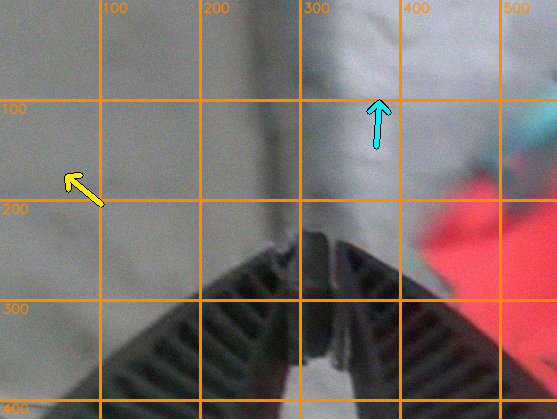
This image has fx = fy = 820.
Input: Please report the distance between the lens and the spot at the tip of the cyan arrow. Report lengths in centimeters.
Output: About 20.2 cm.
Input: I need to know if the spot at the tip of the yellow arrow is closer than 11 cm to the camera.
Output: Nope.
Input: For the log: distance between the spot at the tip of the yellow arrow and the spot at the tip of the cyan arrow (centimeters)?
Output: About 8.5 cm.
